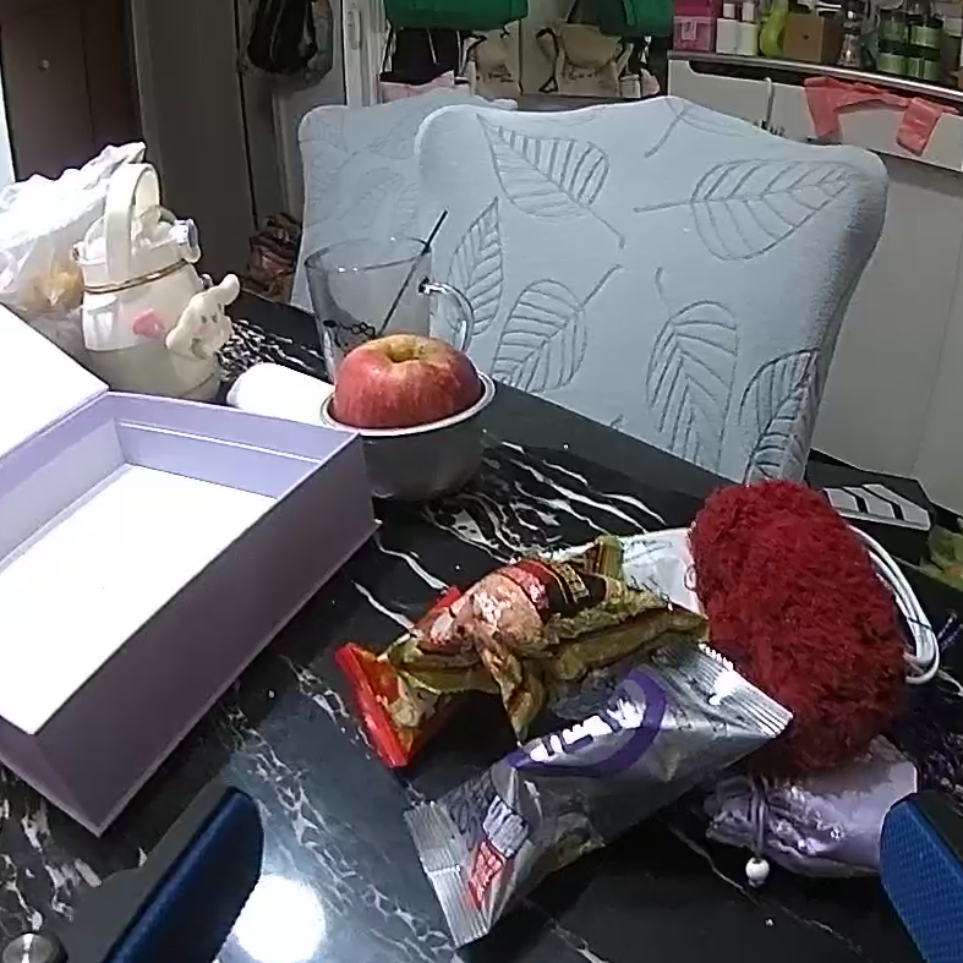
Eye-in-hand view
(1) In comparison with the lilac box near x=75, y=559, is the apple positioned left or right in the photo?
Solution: Right.
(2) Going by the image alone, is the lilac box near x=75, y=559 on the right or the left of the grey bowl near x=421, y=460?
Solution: Left.
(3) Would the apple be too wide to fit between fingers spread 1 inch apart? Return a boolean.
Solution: True
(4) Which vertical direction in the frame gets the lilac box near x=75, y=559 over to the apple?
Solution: Up.
